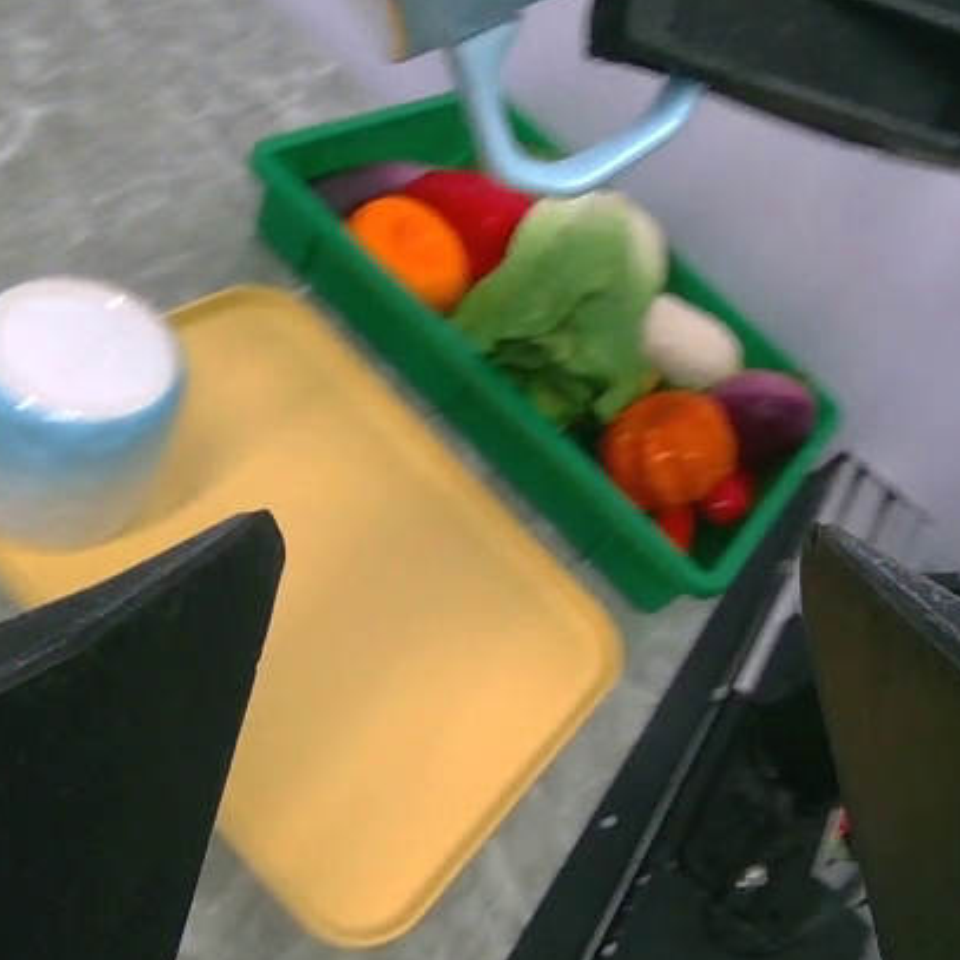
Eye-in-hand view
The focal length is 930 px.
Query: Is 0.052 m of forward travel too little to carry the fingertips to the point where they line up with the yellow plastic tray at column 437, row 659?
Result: yes
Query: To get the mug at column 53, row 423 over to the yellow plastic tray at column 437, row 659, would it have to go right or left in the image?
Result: right
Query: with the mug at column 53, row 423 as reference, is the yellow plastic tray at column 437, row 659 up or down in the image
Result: down
